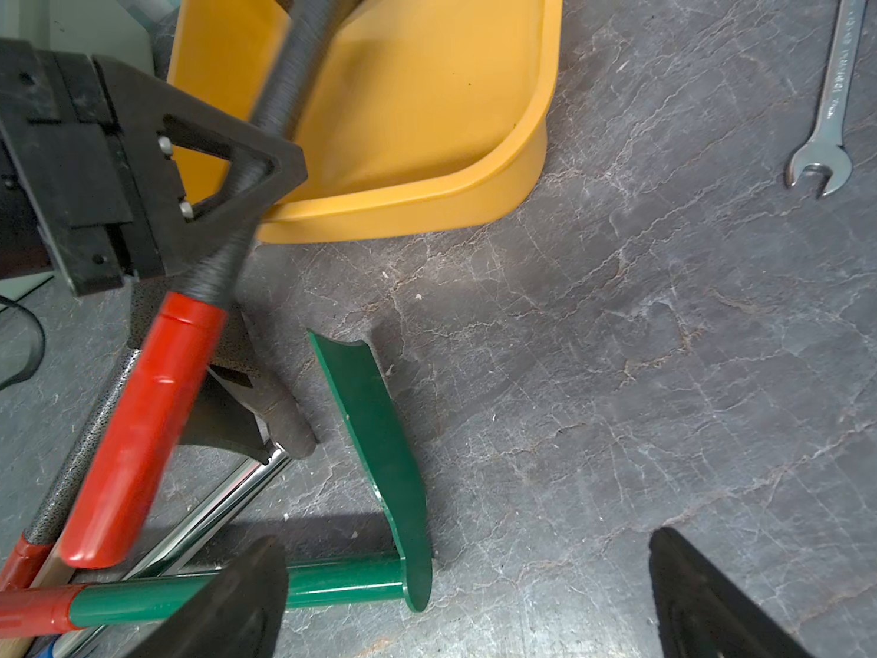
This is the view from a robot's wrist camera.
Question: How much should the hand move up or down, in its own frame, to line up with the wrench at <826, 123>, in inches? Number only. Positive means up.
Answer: +3.6

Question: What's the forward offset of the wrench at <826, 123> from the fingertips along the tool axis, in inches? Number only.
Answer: 6.1

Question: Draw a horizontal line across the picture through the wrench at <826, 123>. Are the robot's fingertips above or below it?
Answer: below

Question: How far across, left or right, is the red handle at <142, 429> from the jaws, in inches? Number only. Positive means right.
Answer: -5.0

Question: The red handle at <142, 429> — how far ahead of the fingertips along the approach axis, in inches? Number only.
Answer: 2.4

